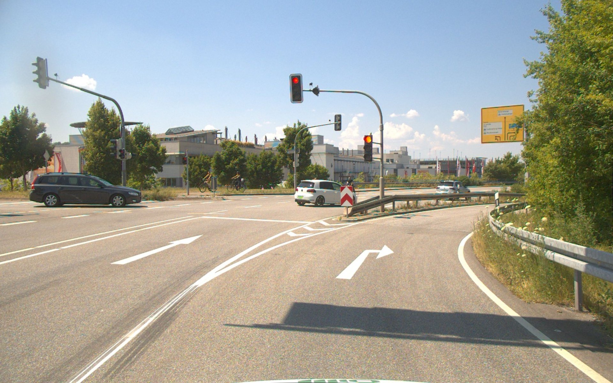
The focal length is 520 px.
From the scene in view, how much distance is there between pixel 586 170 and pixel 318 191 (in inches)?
696

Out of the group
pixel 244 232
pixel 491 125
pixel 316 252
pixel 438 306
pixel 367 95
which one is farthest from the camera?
pixel 491 125

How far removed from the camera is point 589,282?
721cm

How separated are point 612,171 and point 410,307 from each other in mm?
7551

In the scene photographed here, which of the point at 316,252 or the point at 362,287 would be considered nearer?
the point at 362,287

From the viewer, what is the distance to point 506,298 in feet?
23.6

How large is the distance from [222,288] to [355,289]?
6.30ft

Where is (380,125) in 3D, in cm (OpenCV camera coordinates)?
(332, -290, 2480)

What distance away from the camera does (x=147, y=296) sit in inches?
256

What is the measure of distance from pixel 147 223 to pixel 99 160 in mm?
34022

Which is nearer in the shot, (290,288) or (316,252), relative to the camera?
(290,288)

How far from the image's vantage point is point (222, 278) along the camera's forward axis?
25.9 feet

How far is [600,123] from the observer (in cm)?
1240

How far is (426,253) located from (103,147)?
42525 mm

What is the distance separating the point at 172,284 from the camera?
7.31m

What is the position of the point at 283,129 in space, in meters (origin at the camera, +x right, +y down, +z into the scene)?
(-3.48, -6.90, 63.69)

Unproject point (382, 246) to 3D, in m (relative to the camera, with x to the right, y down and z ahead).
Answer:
(1.72, 1.34, 12.58)

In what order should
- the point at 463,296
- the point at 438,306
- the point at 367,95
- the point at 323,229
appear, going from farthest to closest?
1. the point at 367,95
2. the point at 323,229
3. the point at 463,296
4. the point at 438,306

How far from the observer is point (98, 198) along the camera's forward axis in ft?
77.7

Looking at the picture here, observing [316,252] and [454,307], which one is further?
[316,252]

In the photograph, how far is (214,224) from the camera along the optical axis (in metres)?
16.4

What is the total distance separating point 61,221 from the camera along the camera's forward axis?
16.2m

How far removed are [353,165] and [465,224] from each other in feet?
15.9
